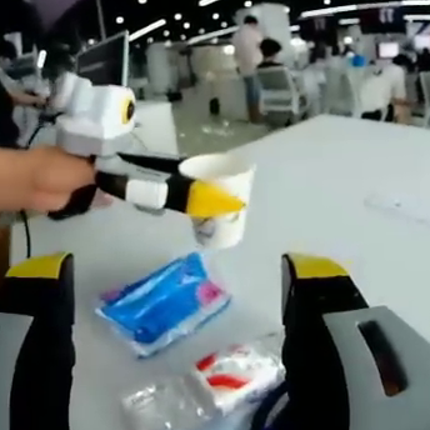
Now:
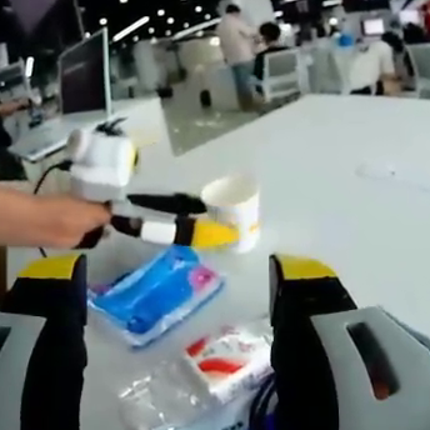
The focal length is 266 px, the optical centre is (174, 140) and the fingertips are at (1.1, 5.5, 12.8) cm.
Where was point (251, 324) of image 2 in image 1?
[259, 342]
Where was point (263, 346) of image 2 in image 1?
[269, 365]
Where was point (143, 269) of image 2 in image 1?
[152, 281]
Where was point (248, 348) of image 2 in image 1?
[254, 366]
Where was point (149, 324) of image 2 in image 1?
[155, 335]
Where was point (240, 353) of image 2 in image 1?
[247, 370]
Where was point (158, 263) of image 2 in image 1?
[167, 276]
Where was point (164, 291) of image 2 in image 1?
[171, 304]
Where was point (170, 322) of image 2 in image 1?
[176, 334]
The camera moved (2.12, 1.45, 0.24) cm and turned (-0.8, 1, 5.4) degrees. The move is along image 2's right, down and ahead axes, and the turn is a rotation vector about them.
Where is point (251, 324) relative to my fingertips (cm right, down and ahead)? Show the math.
Match in image 1: (259, 342)
Lens distortion: too large to triangulate
Depth by eye ~ 16.1 cm
Right of the camera ~ 5.9 cm
Down from the camera ~ 14.0 cm
From the fingertips = (right, down, depth) - fingertips = (5.9, 14.0, 16.1) - (1.1, 5.5, 12.8) = (4.8, 8.5, 3.3) cm
Would closing now pinch that exact spot? no
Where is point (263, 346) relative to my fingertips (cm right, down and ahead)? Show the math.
Match in image 1: (269, 365)
Lens distortion: too large to triangulate
Depth by eye ~ 13.6 cm
Right of the camera ~ 6.2 cm
Down from the camera ~ 14.4 cm
From the fingertips = (right, down, depth) - fingertips = (6.2, 14.4, 13.6) - (1.1, 5.5, 12.8) = (5.1, 8.9, 0.8) cm
Would closing now pinch that exact spot? no
